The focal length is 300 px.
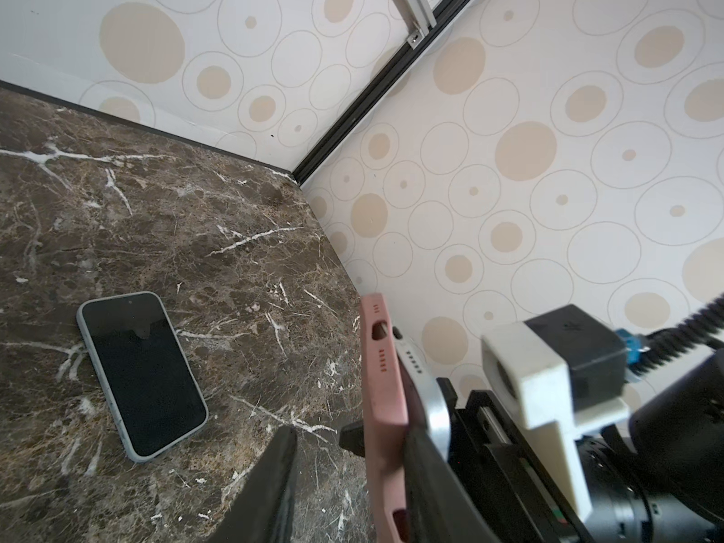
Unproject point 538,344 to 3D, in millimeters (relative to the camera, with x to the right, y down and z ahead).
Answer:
(74, 29, 132)

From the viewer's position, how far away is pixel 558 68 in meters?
0.579

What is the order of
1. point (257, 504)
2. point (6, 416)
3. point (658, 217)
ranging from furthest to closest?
point (658, 217), point (6, 416), point (257, 504)

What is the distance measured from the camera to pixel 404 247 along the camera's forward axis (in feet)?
2.417

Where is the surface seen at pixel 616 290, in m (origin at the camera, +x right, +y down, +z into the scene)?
(0.452, 0.031, 0.562)

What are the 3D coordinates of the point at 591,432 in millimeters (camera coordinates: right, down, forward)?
(96, 63, 132)

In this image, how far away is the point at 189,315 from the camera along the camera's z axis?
1.184ft

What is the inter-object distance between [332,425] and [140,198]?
398 mm

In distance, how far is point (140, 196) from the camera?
39.5 cm

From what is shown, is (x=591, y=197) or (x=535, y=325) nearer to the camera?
(x=535, y=325)

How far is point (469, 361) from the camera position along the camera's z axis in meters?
0.686

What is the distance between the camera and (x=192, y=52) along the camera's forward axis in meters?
0.456

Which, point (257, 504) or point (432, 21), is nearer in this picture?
point (257, 504)

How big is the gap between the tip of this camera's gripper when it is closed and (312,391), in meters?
0.377

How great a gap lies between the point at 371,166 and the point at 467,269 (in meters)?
0.329

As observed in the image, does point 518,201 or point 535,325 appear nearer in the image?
point 535,325

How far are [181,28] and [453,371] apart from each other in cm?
76.6

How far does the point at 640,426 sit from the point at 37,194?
0.531 meters

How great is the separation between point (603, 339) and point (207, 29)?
0.583m

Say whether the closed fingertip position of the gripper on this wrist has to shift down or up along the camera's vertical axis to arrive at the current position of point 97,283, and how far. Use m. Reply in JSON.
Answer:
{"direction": "up", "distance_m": 0.039}

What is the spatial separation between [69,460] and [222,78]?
0.535 meters

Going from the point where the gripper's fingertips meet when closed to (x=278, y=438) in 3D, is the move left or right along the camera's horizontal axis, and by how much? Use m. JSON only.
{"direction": "left", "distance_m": 0.020}

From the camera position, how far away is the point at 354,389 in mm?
520

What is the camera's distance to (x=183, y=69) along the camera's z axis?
467 millimetres

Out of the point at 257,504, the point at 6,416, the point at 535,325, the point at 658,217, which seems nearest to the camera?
the point at 257,504

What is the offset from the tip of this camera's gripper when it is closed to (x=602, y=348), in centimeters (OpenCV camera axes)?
(9.8, -2.2, 2.8)

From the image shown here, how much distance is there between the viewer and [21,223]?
27.6cm
